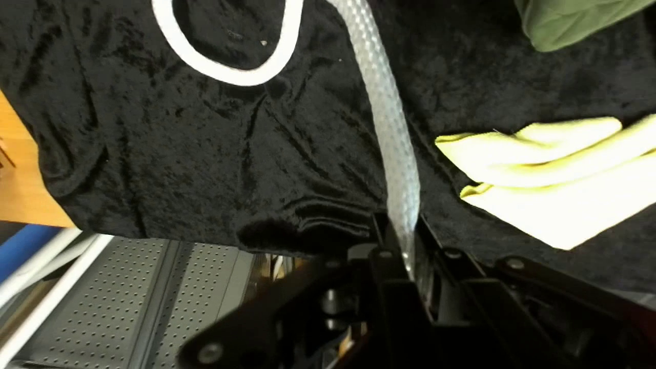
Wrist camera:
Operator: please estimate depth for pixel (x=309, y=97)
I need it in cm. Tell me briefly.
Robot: About 35 cm.
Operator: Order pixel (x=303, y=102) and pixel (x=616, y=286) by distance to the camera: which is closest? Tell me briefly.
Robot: Pixel (x=303, y=102) is nearer the lens.
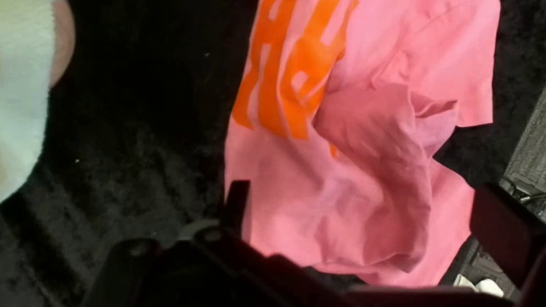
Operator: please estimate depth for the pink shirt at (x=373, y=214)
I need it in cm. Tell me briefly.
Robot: About 24 cm.
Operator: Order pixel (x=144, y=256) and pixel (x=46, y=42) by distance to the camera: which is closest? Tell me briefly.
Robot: Pixel (x=144, y=256) is nearer the lens.
